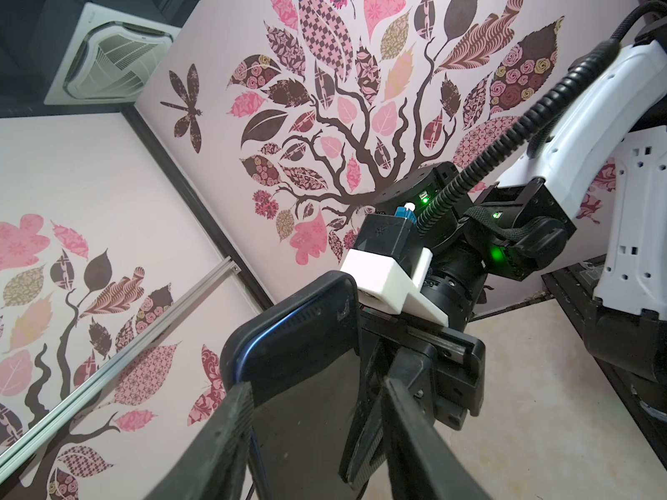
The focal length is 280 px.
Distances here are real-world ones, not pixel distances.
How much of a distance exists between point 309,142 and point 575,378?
2.174 feet

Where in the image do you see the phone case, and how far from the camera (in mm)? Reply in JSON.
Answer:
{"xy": [299, 340], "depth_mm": 116}

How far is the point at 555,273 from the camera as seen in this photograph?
667mm

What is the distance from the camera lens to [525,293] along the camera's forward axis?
2.307 feet

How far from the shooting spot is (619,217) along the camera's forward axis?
34.3 cm

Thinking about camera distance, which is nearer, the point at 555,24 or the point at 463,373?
the point at 463,373

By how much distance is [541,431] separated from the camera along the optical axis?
0.446 meters

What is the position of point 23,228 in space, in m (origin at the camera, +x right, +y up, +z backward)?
(-0.614, 0.039, -0.509)

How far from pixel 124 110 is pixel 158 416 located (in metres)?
0.795

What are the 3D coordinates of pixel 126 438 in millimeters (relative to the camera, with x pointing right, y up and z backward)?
(-416, -351, -545)

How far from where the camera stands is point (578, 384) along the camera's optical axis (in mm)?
468

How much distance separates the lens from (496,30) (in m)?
0.517

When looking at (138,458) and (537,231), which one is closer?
(537,231)

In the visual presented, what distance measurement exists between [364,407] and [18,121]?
0.885 m

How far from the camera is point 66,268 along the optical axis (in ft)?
1.794

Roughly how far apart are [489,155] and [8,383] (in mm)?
728

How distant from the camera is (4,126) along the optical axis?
53.4 centimetres

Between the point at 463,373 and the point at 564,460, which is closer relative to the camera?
the point at 463,373
